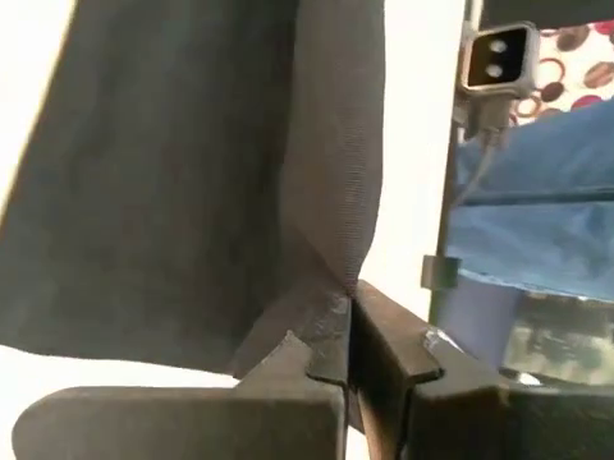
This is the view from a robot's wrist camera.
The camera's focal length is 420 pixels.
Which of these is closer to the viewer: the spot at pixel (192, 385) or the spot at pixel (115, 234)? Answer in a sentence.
The spot at pixel (192, 385) and the spot at pixel (115, 234) differ in depth, and the closer of them is the spot at pixel (115, 234).
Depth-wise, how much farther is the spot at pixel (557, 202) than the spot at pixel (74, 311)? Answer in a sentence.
The range offset of the spot at pixel (557, 202) beyond the spot at pixel (74, 311) is 22.8 inches.
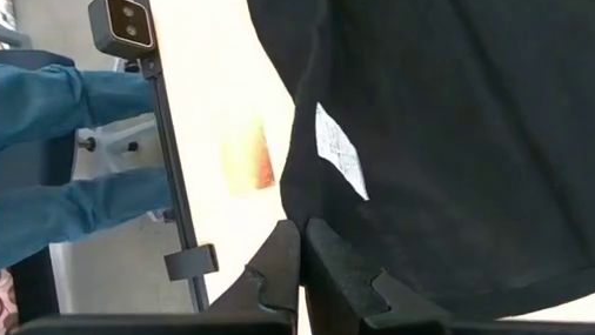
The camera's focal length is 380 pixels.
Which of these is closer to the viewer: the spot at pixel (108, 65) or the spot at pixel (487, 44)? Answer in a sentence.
The spot at pixel (108, 65) and the spot at pixel (487, 44) differ in depth, and the closer of them is the spot at pixel (487, 44).
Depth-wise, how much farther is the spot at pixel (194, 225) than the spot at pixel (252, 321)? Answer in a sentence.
The range offset of the spot at pixel (194, 225) beyond the spot at pixel (252, 321) is 11.9 inches.
